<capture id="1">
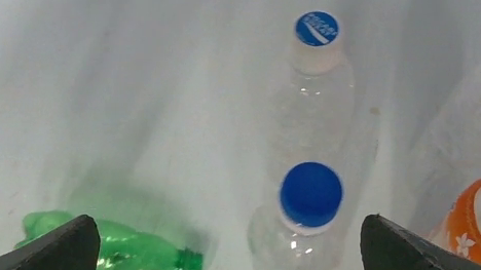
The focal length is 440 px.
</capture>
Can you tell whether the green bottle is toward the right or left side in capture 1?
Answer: left
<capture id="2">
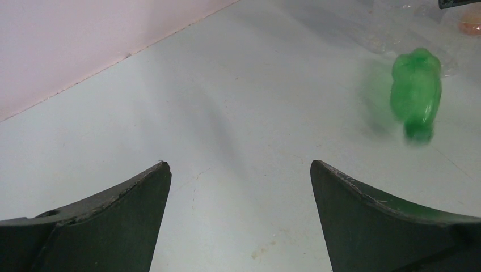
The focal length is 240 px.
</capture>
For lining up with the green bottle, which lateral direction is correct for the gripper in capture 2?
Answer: right
